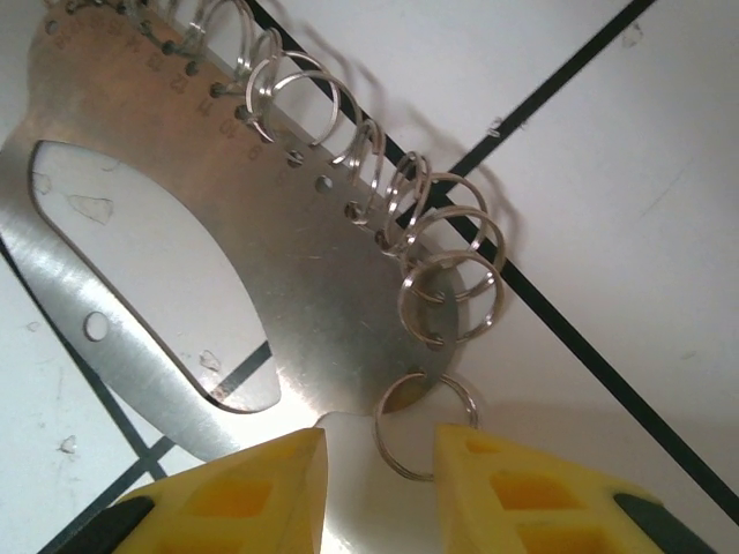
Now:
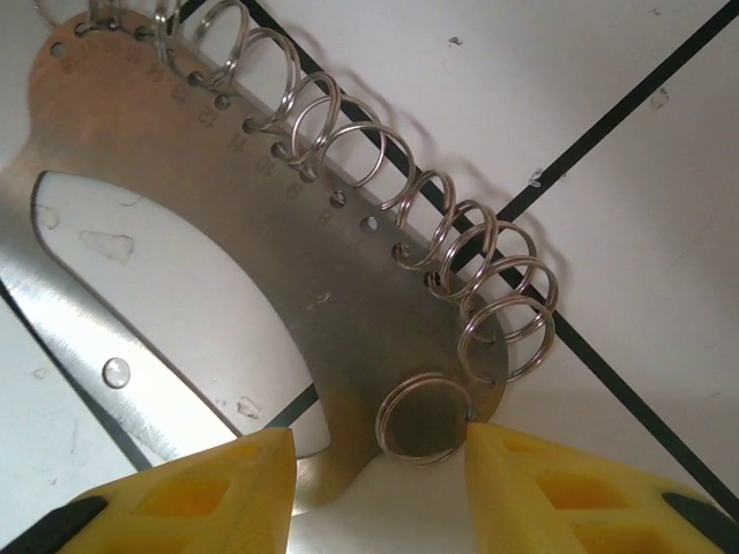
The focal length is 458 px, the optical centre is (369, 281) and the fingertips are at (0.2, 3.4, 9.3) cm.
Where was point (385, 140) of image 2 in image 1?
[337, 94]
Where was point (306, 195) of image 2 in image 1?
[266, 156]
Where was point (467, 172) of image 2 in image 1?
[418, 125]
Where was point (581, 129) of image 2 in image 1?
[545, 73]
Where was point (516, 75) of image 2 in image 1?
[475, 20]
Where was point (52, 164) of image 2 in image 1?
[46, 134]
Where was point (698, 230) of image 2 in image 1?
[672, 177]
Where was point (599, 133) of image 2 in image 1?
[565, 76]
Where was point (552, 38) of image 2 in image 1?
out of view
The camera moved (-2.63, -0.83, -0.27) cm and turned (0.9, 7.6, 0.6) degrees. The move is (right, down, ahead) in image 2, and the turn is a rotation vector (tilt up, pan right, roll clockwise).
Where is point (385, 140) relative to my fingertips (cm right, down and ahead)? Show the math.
Match in image 1: (337, 94)
Lens distortion: small
With the camera's turn undone = (337, 94) rotated by (-0.9, -7.6, -0.6) degrees = (273, 100)
Parallax in x = 273 - 385 = -112 px
Pixels from centre = 273 - 369 = -96 px
Depth = (focal length * move right - pixels from centre * move ahead) / parallax = (458 * (-2.63) - (-96) * (-0.27)) / (-112) = (-1204.54 - 25.92) / (-112) = -1230.46 / (-112) = 11.0 cm
Right of the camera = (x - centre x) * depth / focal length = (385 - 369) * 11.0 / 458 = 0.4 cm
Down from the camera = (y - centre y) * depth / focal length = (140 - 281) * 11.0 / 458 = -3.4 cm
From the fingertips = (right, down, depth) - fingertips = (0.4, -3.4, 11.0) - (0.2, 3.4, 9.3) = (0.2, -6.8, 1.7) cm
Between the fingers? no
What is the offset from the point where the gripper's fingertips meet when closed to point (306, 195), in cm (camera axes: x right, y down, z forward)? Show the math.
Match in image 1: (266, 156)
Lens distortion: small
With the camera's turn undone = (266, 156) rotated by (-0.9, -7.6, -0.6) degrees = (199, 160)
Parallax in x = 199 - 306 = -107 px
Pixels from centre = 199 - 369 = -170 px
Depth = (focal length * move right - pixels from centre * move ahead) / parallax = (458 * (-2.63) - (-170) * (-0.27)) / (-107) = (-1204.54 - 45.9) / (-107) = -1250.44 / (-107) = 11.7 cm
Right of the camera = (x - centre x) * depth / focal length = (306 - 369) * 11.7 / 458 = -1.6 cm
Down from the camera = (y - centre y) * depth / focal length = (195 - 281) * 11.7 / 458 = -2.2 cm
From the fingertips = (right, down, depth) - fingertips = (-1.6, -2.2, 11.7) - (0.2, 3.4, 9.3) = (-1.8, -5.6, 2.4) cm
Between the fingers? no
